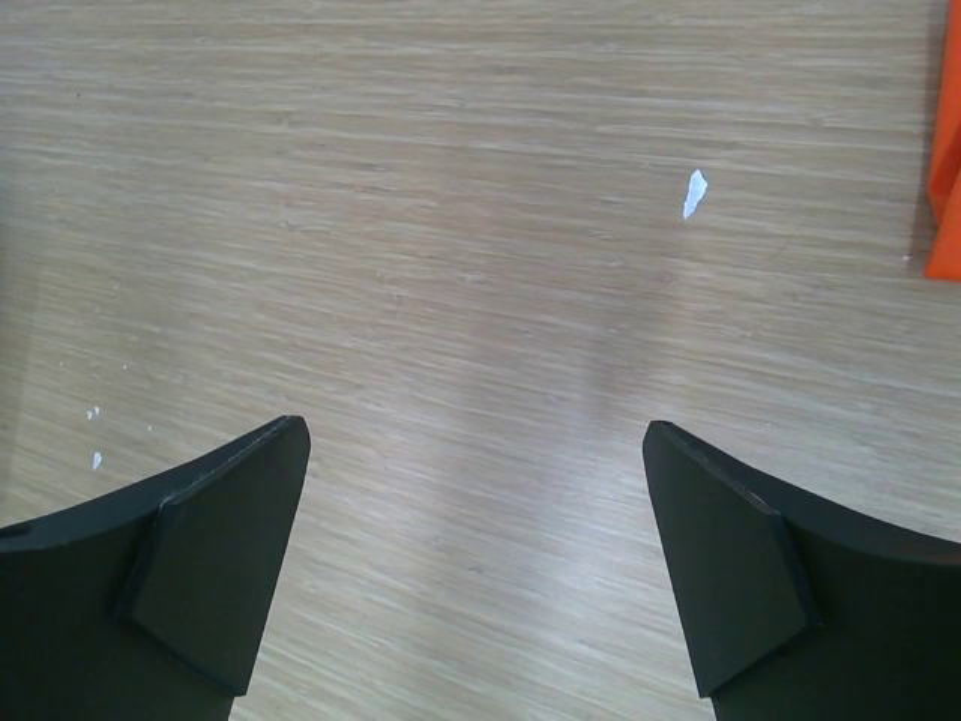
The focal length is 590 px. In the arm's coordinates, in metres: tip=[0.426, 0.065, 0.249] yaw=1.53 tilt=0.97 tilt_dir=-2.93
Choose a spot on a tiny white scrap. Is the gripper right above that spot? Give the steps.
Tiny white scrap: pixel (698, 184)
Spot straight below the gripper: (606, 408)
Offset right in the picture ≈ 0.057 m
Offset up in the picture ≈ 0.135 m
Picture right, in the arm's axes = (cos(yaw), sin(yaw)) = (cos(1.53), sin(1.53)) = (0.041, 0.999)
Picture up, in the arm's axes = (-sin(yaw), cos(yaw)) = (-0.999, 0.041)
Move = offset right · picture right + offset up · picture up = 0.057 · (0.041, 0.999) + 0.135 · (-0.999, 0.041) = (-0.133, 0.062) m
Goal = tip + move = (0.426, 0.065) + (-0.133, 0.062) = (0.293, 0.127) m
Distance to move = √((-0.133)² + 0.062²) = 0.147 m
Lined up (within 0.02 m)? 0.147 ≥ 0.02, so no
